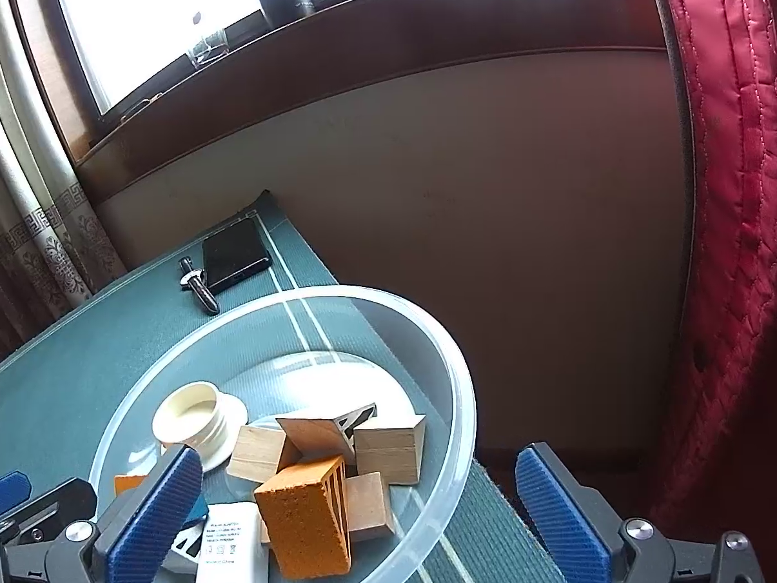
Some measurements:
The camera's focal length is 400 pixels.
Out of the bowl @ x=343, y=348 and the charger, the one further from the camera is the bowl.
From the image, the width of the plain light wooden cube @ x=389, y=444 is estimated at 3.1 centimetres.
The plain light wooden cube @ x=389, y=444 lies at roughly 17.5 centimetres from the camera.
